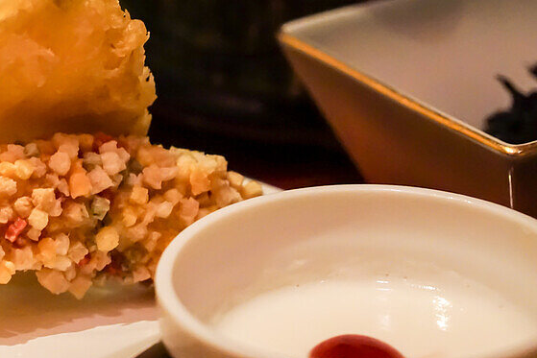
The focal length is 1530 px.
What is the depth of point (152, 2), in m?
0.367
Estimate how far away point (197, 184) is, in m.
0.293
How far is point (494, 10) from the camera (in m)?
0.362
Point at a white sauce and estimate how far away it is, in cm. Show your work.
Pixel: (379, 316)
Edges: (218, 316), (528, 316)
Span in the image = 528 - 218 = 310 px
Real span ≈ 5.6 cm
Depth = focal length · real span / span in the image = 1530 · 5.6 / 310 = 27.6 cm
